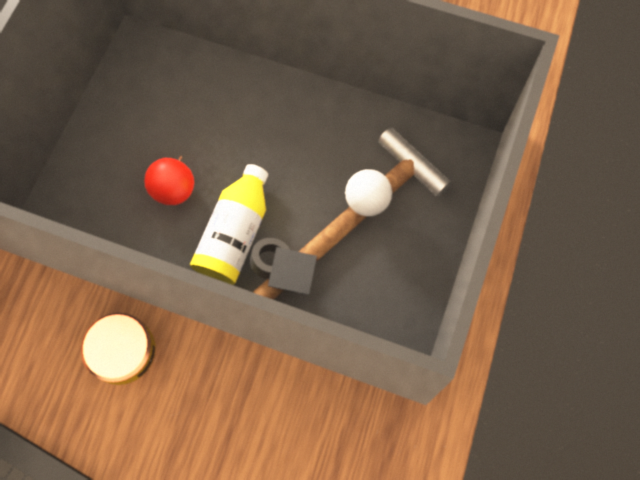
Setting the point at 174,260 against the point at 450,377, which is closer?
the point at 450,377

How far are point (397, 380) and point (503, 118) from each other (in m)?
0.393

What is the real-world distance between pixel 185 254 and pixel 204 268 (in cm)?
6.9

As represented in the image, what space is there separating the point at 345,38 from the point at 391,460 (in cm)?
52.7

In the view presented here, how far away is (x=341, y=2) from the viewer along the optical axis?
87.6 centimetres

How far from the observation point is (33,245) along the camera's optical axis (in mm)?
853

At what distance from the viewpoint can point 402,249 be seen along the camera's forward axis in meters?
0.962

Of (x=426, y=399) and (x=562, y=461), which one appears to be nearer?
(x=426, y=399)

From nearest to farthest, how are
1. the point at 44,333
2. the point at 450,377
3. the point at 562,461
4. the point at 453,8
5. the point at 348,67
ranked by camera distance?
the point at 450,377 < the point at 453,8 < the point at 44,333 < the point at 348,67 < the point at 562,461

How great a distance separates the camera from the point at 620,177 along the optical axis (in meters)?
1.707

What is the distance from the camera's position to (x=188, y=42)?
1070 millimetres

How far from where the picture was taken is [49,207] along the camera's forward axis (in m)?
0.990

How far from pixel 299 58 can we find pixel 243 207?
0.806ft

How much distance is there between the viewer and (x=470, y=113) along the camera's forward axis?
0.998 m

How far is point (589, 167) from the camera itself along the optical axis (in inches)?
67.60

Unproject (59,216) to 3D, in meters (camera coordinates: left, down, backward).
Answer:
(0.348, -0.031, -0.985)

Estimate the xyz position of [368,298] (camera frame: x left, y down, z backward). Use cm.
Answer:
(-6.2, 7.5, -94.1)
